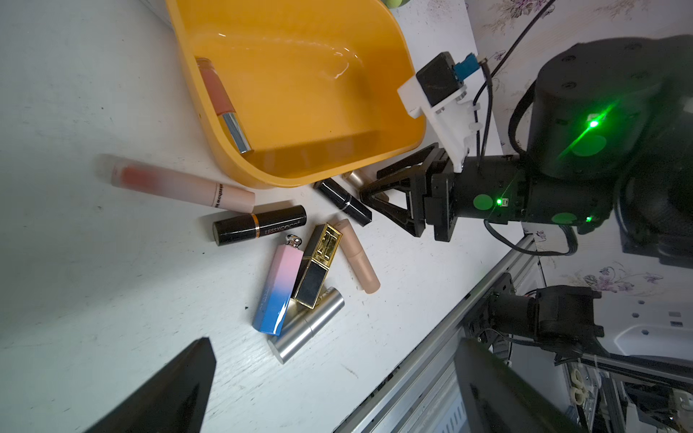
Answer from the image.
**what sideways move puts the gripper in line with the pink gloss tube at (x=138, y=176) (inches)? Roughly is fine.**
5 inches to the left or so.

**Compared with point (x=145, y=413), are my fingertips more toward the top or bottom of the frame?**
The fingertips are nearer the top of the frame than point (x=145, y=413).

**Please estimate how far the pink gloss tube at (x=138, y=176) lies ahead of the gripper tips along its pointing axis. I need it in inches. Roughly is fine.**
Around 4 inches forward.

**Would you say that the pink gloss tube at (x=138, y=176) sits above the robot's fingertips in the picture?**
Yes.

